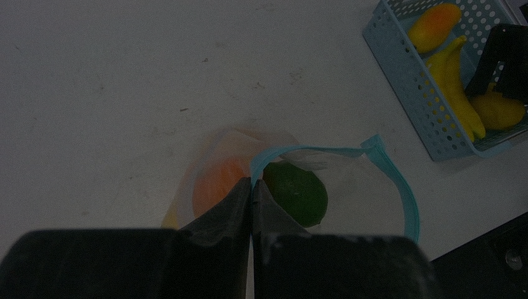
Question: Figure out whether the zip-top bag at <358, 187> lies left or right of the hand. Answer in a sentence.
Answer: To reach the zip-top bag at <358, 187>, the hand has to go right.

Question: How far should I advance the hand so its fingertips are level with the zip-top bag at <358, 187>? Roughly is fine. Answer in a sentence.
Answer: The zip-top bag at <358, 187> lies ahead of the gripper tips, along the gripper axis, by 14 centimetres.

